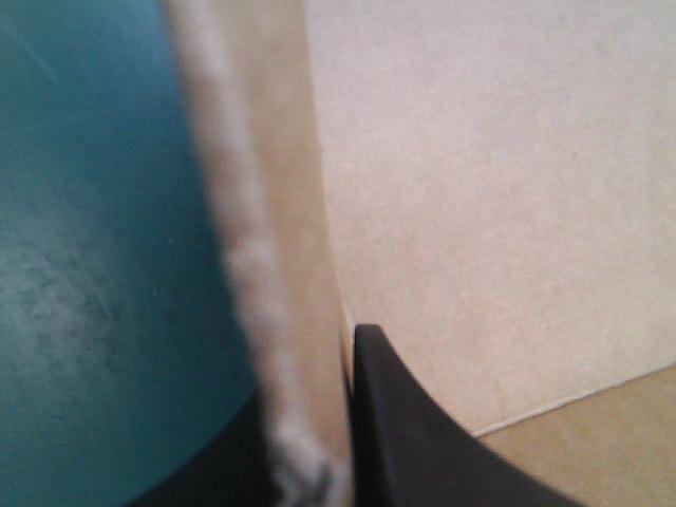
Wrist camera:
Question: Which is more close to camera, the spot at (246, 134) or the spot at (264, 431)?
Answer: spot at (264, 431)

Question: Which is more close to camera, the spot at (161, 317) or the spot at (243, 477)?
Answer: spot at (243, 477)

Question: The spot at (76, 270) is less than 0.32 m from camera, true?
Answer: Yes.

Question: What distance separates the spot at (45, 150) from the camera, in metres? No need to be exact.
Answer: 0.14

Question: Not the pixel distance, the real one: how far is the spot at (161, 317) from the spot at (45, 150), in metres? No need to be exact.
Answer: 0.06

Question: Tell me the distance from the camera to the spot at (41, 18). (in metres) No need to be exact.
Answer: 0.15

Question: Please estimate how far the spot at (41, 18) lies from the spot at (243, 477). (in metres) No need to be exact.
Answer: 0.14

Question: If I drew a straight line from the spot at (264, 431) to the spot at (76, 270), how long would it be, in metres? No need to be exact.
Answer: 0.10

